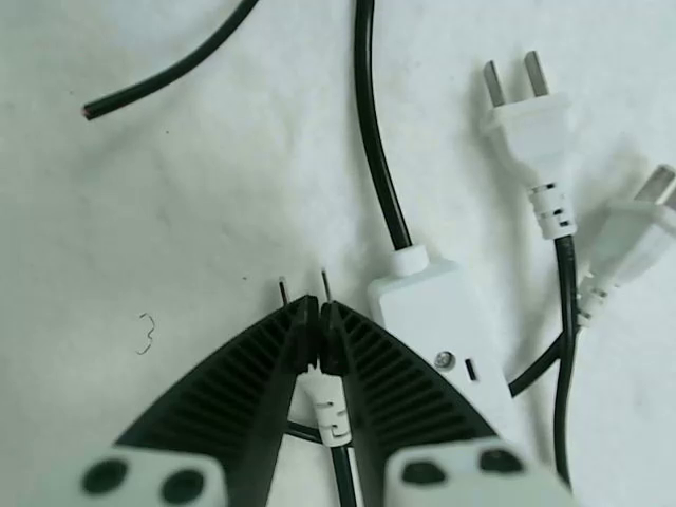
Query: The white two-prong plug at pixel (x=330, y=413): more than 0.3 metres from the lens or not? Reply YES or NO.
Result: NO
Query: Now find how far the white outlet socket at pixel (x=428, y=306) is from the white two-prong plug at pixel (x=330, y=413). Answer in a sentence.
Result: The distance from the white two-prong plug at pixel (x=330, y=413) to the white outlet socket at pixel (x=428, y=306) is 0.048 metres.
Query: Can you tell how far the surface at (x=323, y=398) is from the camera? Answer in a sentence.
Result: From the look of it, the surface at (x=323, y=398) is 0.150 metres from the camera.
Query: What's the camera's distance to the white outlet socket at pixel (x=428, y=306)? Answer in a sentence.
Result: The white outlet socket at pixel (x=428, y=306) is at a depth of 0.134 metres.
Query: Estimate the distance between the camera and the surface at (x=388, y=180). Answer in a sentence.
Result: The distance from the camera to the surface at (x=388, y=180) is 0.141 metres.
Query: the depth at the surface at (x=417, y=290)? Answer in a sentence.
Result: In camera coordinates, the surface at (x=417, y=290) has a depth of 0.133 metres.
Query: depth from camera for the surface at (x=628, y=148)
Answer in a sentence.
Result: The z-distance from the camera to the surface at (x=628, y=148) is 0.151 metres.
